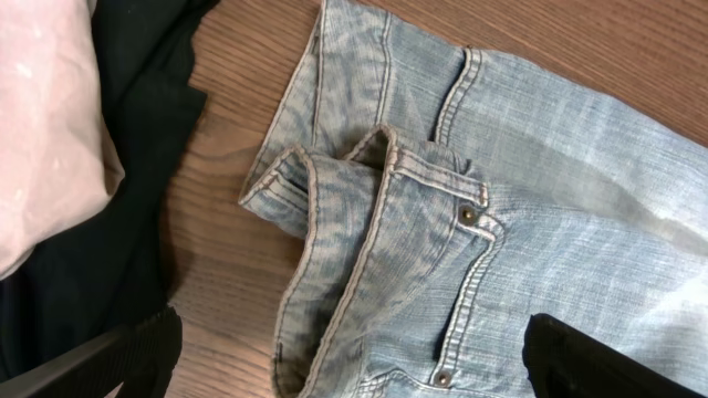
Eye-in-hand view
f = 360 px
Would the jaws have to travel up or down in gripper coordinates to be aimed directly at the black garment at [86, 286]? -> Down.
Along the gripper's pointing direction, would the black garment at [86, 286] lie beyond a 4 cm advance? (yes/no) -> Yes.
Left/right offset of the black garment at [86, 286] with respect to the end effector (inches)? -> 5.5 in left.
